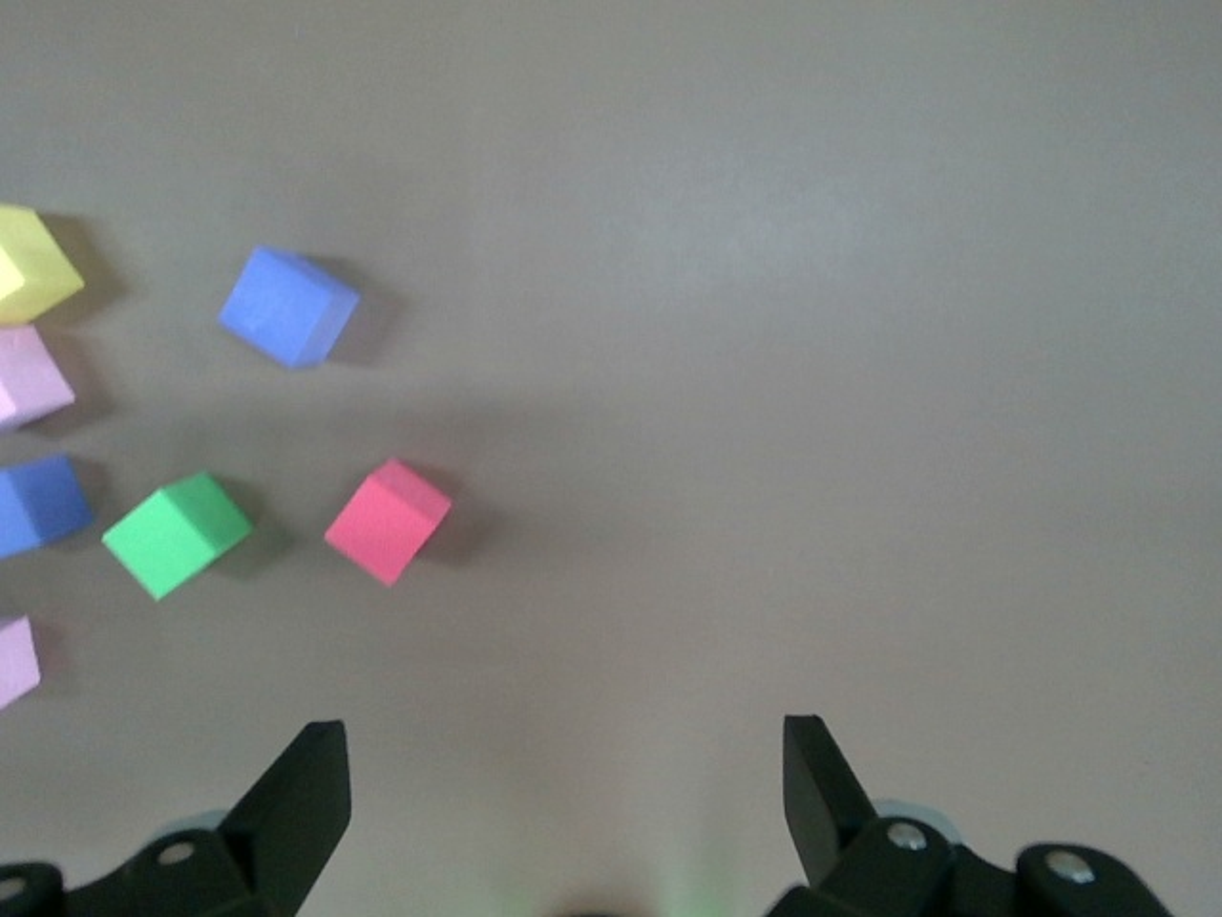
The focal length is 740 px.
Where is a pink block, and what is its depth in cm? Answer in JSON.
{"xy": [392, 514], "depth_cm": 53.3}
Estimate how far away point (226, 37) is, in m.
0.521
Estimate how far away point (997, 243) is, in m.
0.553
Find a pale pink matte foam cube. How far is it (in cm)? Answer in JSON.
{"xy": [20, 631], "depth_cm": 60.1}
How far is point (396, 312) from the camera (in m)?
0.562
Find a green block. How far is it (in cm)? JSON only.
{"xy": [188, 524], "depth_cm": 53.3}
